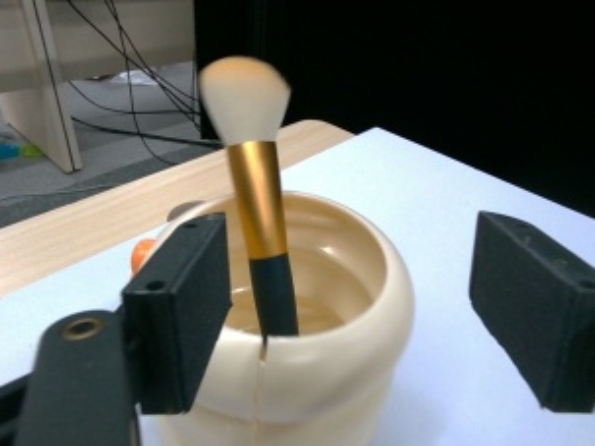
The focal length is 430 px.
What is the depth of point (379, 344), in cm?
14.0
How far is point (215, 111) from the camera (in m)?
0.17
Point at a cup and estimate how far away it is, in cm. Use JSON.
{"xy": [295, 393], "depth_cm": 12.7}
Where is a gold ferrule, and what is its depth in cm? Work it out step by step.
Position in the image: (252, 156)
Endpoints: (250, 141), (269, 256)
Apparent size = sqrt((269 - 250)**2 + (256 - 141)**2) = 117 px
True size ~ 4.6 cm
Depth = focal length * true size / apparent size = 430 * 4.6 / 117 = 16.9 cm
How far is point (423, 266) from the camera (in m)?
0.32
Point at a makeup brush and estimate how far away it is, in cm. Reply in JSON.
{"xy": [244, 89], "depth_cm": 16.9}
